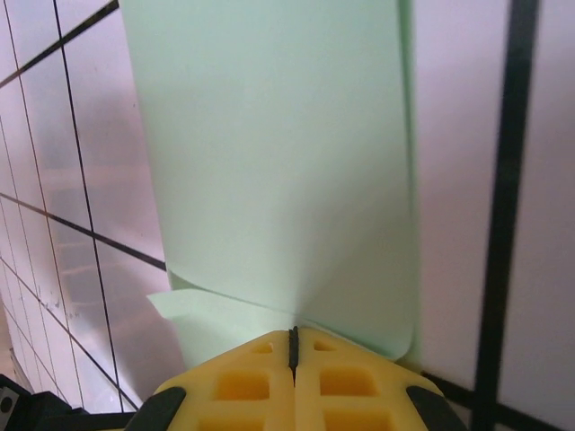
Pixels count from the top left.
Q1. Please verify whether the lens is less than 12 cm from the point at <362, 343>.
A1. yep

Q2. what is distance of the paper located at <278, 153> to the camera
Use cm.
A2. roughly 9 cm

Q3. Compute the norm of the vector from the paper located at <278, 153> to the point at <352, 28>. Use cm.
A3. roughly 3 cm

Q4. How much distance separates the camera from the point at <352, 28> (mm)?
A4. roughly 68 mm

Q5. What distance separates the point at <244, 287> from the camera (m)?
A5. roughly 0.11 m

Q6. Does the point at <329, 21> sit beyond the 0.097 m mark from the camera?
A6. nope

